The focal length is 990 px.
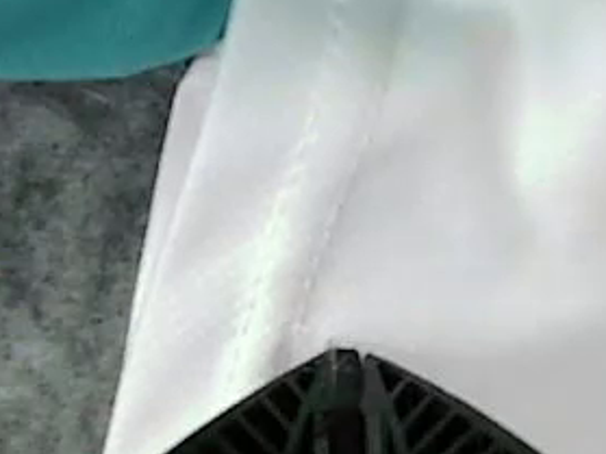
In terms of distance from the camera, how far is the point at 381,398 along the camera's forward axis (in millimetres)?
113

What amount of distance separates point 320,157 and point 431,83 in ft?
0.055

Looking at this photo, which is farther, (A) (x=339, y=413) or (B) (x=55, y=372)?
(B) (x=55, y=372)

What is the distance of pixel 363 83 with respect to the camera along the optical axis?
0.405 feet

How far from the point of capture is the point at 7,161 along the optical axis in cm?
13.7

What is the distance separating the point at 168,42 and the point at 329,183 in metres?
0.027

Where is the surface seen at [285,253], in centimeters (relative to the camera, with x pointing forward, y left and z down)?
(12.6, 0.2, 0.3)

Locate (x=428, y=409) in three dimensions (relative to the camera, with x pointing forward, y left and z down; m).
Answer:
(0.110, -0.014, 0.020)

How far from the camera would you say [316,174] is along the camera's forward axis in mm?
125

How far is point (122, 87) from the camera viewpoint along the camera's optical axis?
0.447 ft

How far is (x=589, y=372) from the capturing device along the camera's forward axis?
0.409 ft

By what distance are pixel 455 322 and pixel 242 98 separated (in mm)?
39

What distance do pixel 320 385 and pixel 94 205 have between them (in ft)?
0.139

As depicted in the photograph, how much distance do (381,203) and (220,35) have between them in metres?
0.030

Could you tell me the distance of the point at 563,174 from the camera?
0.123 m

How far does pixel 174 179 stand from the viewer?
132 mm

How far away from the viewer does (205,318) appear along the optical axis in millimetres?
127

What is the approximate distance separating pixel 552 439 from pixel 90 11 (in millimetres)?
79

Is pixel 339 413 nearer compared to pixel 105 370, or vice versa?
pixel 339 413

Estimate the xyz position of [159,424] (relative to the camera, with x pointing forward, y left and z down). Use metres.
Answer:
(0.130, 0.018, 0.025)
